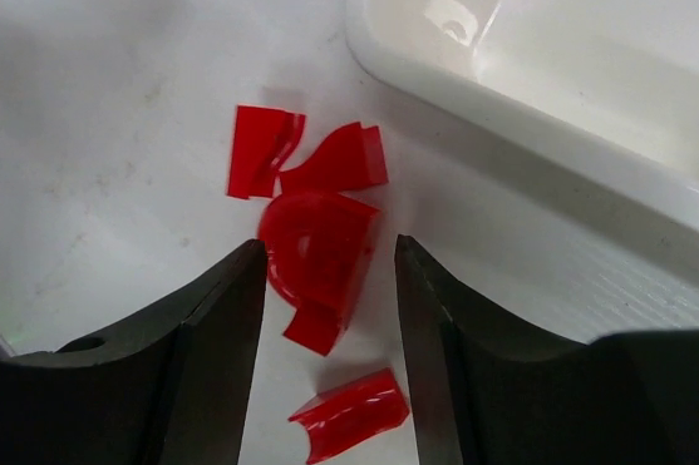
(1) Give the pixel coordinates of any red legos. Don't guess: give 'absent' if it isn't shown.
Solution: x=338, y=158
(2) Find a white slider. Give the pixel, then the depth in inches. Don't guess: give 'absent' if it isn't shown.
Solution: absent
